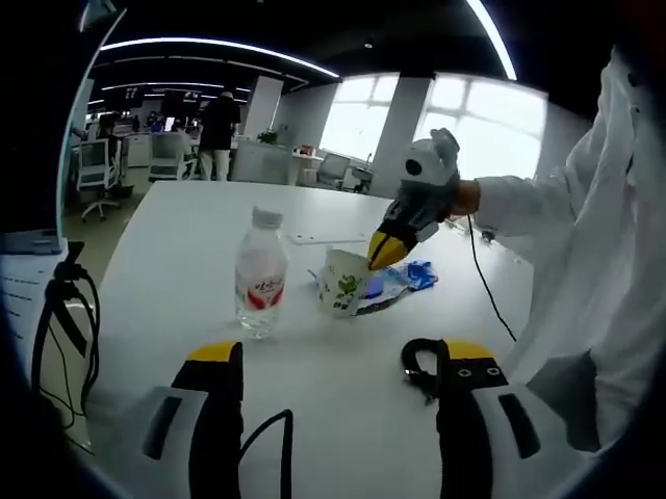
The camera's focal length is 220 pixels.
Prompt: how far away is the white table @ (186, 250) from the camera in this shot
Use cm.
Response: 37.7 centimeters

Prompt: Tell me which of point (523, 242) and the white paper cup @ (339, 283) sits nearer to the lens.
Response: The white paper cup @ (339, 283)

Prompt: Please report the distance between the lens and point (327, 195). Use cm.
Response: 110.6 centimeters

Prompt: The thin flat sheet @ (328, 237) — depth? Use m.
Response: 0.638 meters

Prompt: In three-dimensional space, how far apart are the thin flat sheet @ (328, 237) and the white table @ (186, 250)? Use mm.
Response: 389 millimeters

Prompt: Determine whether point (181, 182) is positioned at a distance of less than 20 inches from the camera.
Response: No

